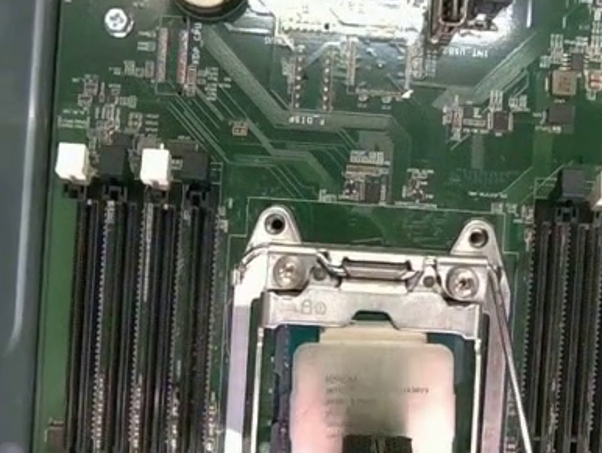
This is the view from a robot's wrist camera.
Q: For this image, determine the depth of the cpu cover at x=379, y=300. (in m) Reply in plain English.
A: Roughly 0.163 m from the viewpoint.
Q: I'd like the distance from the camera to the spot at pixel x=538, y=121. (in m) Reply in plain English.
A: Depth: 0.168 m.
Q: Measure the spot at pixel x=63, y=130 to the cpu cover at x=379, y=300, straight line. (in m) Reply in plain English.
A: Around 0.097 m, point to point.
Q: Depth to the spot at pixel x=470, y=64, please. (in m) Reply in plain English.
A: Looks like 0.169 m.
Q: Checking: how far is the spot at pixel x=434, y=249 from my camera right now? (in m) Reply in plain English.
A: Looks like 0.169 m.
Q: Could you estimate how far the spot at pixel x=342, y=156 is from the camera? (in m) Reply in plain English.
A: Roughly 0.170 m.
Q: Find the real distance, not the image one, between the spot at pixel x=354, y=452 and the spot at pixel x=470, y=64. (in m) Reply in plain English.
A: Roughly 0.107 m in a straight line.
